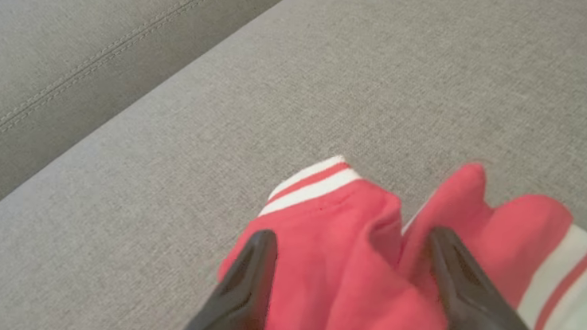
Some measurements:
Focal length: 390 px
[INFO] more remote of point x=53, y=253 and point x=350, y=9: point x=350, y=9
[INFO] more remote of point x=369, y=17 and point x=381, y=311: point x=369, y=17
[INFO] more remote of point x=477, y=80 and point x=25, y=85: point x=25, y=85
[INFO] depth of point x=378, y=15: 24.4 centimeters
